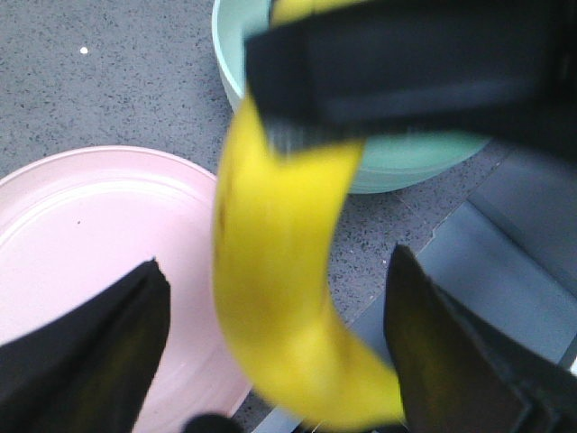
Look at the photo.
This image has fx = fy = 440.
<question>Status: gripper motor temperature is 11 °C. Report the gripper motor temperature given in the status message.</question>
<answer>The gripper motor temperature is 11 °C.</answer>
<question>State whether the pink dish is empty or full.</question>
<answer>It looks empty.</answer>
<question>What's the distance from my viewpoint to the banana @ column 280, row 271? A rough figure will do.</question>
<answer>Looking through the camera, the banana @ column 280, row 271 is about 12 centimeters away.</answer>
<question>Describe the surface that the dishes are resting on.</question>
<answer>A grey speckled countertop.</answer>
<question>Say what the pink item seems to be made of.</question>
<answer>It seems to be made of smooth plastic.</answer>
